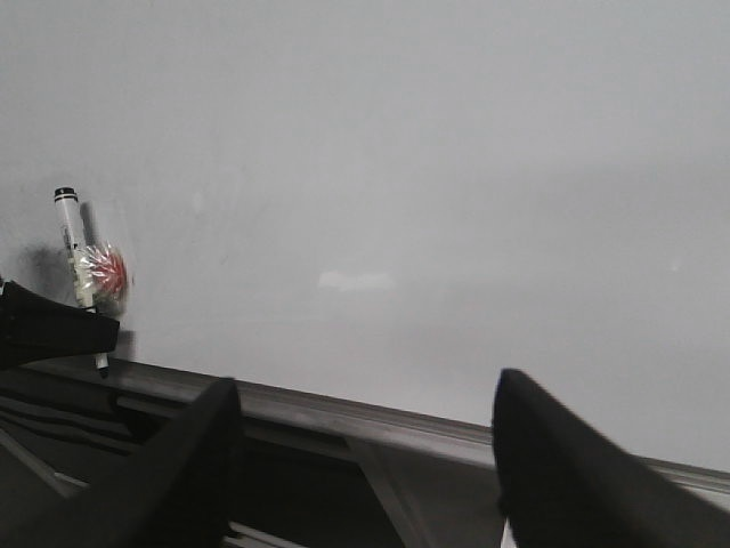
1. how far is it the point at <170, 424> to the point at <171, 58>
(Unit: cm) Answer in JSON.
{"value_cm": 34.3}
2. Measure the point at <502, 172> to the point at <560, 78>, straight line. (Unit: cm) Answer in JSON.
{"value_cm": 4.8}
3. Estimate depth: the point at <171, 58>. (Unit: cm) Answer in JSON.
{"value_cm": 37.4}
